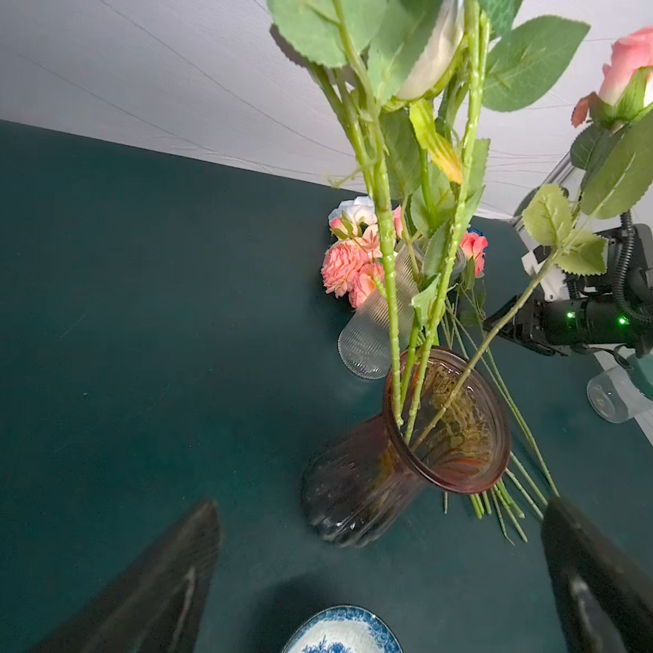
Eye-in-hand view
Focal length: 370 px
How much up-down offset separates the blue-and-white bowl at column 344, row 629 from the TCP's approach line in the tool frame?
Down 26.7 centimetres
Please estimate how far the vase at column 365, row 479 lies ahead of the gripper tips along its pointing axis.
14.1 centimetres
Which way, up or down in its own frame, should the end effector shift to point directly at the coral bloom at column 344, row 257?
Down
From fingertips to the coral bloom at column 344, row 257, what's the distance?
42.5 centimetres
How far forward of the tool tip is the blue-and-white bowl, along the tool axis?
9.9 centimetres
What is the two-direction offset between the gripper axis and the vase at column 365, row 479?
Left 1.1 centimetres; down 15.0 centimetres
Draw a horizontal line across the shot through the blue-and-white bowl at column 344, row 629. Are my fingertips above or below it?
Above
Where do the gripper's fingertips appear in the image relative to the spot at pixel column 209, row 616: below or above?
Above
